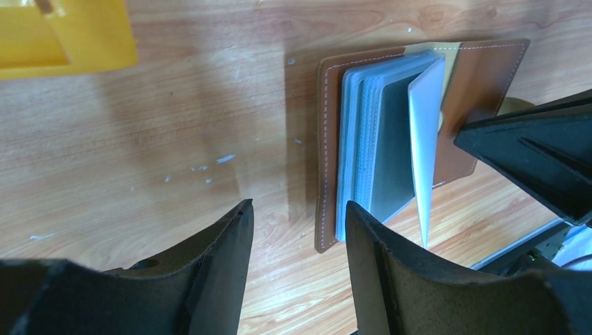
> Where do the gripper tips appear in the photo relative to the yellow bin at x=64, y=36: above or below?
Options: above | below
below
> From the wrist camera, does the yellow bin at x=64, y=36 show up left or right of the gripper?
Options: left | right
left
